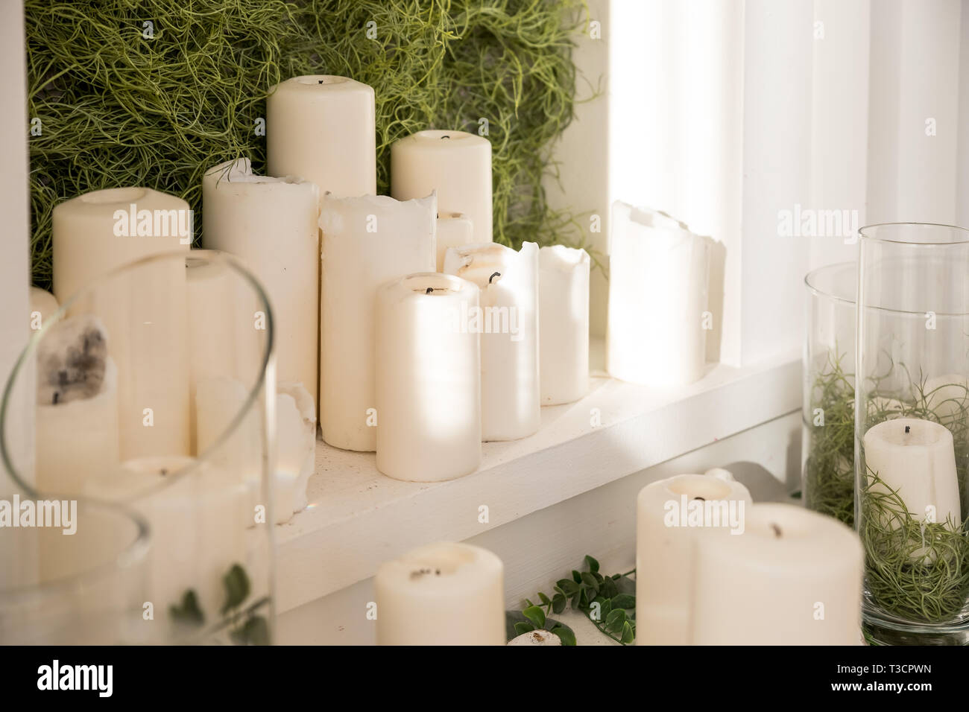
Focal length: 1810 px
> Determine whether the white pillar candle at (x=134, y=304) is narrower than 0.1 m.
Yes
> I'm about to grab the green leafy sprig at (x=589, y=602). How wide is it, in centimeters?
8.1 cm
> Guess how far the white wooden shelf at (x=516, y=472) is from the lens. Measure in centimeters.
126.1 cm
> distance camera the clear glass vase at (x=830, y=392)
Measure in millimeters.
1330 mm
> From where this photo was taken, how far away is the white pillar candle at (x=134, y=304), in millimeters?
986 mm
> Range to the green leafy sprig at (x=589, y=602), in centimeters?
129.6 cm
